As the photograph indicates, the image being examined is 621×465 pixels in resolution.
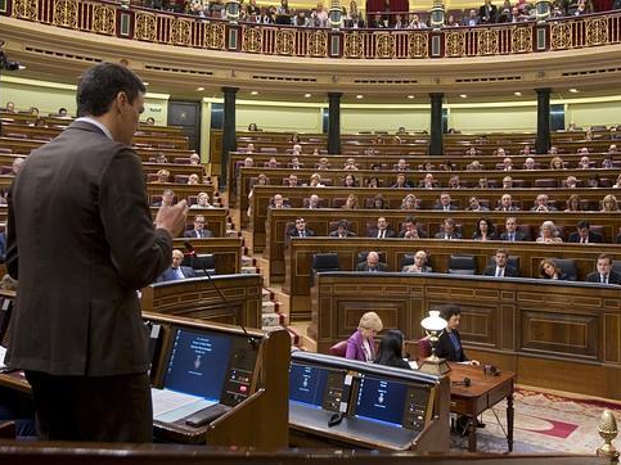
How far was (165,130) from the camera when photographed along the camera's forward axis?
1394 centimetres

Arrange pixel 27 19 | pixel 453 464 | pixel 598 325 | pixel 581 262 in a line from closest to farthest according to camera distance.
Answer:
pixel 453 464 → pixel 598 325 → pixel 581 262 → pixel 27 19

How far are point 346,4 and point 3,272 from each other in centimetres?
1440

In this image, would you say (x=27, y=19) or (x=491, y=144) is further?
(x=491, y=144)

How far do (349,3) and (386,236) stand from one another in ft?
36.7

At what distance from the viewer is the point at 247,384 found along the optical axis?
194 cm

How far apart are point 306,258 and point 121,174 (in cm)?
631

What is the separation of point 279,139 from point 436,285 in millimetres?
9683

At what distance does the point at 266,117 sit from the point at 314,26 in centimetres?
414

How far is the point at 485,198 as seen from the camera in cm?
934

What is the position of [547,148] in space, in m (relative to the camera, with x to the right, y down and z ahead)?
(4.89, -1.74, 13.29)

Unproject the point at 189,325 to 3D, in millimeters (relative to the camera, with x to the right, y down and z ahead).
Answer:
(-417, 322, 2154)

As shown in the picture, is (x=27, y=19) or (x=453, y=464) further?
(x=27, y=19)

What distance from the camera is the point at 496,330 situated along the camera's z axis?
620 cm

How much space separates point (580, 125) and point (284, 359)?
54.2ft

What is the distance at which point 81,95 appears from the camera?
1.35 meters

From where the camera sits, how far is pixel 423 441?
2757 mm

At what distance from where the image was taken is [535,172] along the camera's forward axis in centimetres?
1006

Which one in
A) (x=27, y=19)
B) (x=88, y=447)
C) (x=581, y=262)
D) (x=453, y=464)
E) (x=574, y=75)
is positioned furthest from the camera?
(x=574, y=75)

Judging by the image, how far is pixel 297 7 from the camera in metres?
17.4

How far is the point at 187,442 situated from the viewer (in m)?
1.61

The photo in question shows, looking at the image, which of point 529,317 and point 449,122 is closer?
point 529,317

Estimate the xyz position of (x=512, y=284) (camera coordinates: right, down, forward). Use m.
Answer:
(1.93, 0.50, 6.13)
